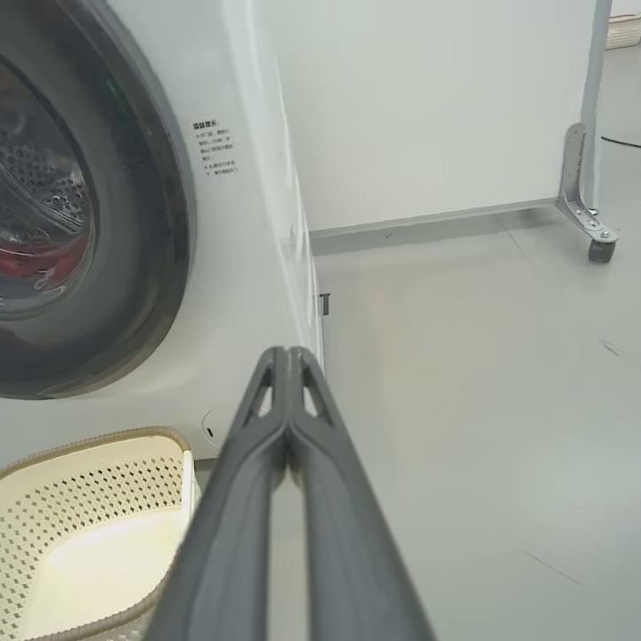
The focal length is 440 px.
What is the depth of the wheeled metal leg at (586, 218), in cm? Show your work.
Actual span ≈ 24.7 cm
Endpoints: (564, 143), (599, 262)
Span in the image = √((599 − 564)² + (262 − 143)²) = 124 px
Depth = focal length × actual span ÷ span in the image = 440 × 24.7 ÷ 124 = 87.6 cm
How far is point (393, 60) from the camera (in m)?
0.77
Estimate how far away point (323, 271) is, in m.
1.04
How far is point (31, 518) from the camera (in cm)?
56.1
